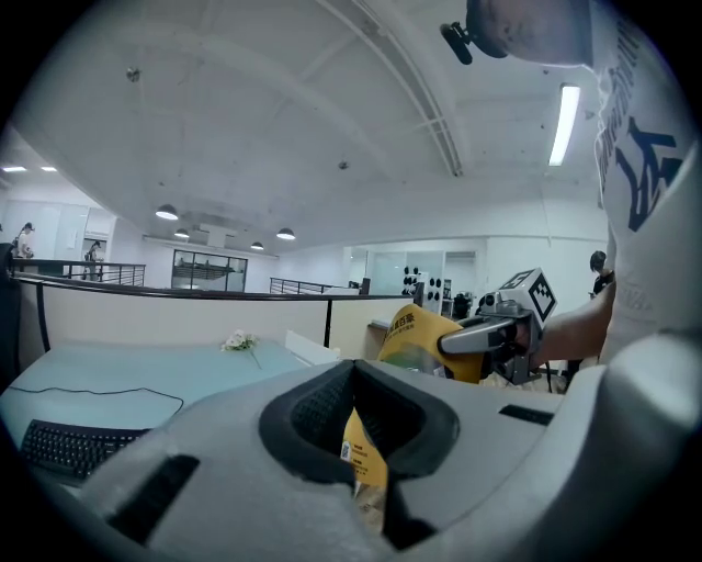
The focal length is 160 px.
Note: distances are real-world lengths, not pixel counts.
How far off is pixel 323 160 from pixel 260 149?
129.4cm

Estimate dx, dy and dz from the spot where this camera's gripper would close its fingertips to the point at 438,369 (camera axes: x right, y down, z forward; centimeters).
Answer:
(11.2, 7.0, 8.1)

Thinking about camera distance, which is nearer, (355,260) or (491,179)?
(491,179)

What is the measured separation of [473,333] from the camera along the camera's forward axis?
0.18m

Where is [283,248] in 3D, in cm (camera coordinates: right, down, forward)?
(-251.6, -112.2, 594.2)

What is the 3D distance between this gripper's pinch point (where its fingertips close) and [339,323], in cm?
131.9

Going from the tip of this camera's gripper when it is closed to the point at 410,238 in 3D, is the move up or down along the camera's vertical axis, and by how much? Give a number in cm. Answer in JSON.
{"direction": "up", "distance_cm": 89.2}

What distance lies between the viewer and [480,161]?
2.13 meters

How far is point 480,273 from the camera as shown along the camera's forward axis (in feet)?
11.80

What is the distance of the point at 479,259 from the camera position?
3693mm

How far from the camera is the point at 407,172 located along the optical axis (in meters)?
3.13

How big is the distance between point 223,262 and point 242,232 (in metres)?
1.45

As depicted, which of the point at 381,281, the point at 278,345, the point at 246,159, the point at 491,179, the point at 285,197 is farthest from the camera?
the point at 381,281

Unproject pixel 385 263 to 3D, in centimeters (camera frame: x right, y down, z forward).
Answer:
(125.1, -50.0, 569.7)

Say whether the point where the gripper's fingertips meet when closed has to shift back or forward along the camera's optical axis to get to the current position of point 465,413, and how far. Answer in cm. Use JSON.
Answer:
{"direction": "back", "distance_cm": 6.7}

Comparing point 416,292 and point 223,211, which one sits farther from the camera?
point 223,211

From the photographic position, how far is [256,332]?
34.31 inches

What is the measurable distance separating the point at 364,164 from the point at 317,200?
1974 mm

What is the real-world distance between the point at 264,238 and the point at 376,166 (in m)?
5.21

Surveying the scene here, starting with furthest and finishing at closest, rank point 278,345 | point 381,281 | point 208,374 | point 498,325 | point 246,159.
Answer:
1. point 381,281
2. point 246,159
3. point 278,345
4. point 208,374
5. point 498,325

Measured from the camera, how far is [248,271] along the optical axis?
574.6 centimetres

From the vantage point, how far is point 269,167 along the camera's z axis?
306.7 cm

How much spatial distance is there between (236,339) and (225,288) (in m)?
6.48

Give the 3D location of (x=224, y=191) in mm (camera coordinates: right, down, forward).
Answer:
(-3568, -2466, 3691)

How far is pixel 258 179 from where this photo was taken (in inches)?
134.75

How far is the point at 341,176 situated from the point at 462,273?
429.7 cm

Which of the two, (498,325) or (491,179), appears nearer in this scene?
(498,325)
